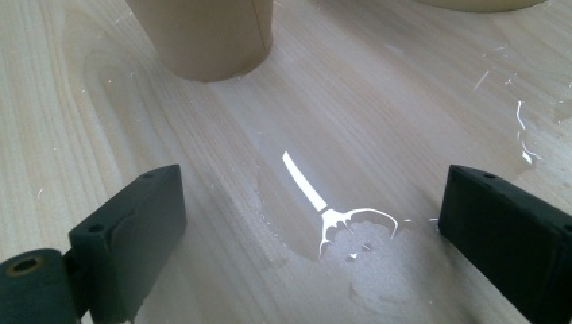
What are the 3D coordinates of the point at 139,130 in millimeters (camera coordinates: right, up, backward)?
(-60, 13, -120)

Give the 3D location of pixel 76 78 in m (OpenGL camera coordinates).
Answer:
(-0.096, 0.038, -0.133)

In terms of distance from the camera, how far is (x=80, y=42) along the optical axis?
145 millimetres

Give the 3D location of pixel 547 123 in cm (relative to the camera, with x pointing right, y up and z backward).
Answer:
(10.8, 1.6, -12.0)

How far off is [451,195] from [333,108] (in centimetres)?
5.9

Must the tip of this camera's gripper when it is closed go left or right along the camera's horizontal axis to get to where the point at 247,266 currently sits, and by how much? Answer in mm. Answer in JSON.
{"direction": "left", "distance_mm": 21}

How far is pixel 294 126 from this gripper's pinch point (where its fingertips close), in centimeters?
2.3

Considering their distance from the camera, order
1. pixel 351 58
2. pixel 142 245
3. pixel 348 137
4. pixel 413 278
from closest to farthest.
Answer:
1. pixel 142 245
2. pixel 413 278
3. pixel 348 137
4. pixel 351 58

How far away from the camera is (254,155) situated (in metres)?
0.11

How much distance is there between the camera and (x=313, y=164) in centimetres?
11.2

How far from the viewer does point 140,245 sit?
0.07m

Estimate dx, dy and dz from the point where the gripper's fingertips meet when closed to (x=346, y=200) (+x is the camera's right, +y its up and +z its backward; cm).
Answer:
(1.3, -0.7, 0.8)

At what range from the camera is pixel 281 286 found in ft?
0.30

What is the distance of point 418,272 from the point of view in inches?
3.67

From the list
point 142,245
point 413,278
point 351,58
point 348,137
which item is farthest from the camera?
point 351,58

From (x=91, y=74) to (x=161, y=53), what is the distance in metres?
0.04

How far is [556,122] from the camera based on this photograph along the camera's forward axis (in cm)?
12.0

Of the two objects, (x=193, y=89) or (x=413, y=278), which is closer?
(x=413, y=278)

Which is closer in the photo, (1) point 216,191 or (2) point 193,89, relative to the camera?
(1) point 216,191

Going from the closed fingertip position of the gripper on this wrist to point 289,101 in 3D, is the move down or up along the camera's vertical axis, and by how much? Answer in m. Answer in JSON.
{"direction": "up", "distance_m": 0.032}

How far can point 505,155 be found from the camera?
11.3 cm

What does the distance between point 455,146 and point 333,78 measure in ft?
0.19

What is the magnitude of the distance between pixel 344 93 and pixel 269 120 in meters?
0.04

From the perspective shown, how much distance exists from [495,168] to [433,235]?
0.04 metres

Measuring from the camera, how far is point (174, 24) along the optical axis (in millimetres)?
103

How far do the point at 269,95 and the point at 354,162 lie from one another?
0.05m

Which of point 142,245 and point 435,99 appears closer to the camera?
point 142,245
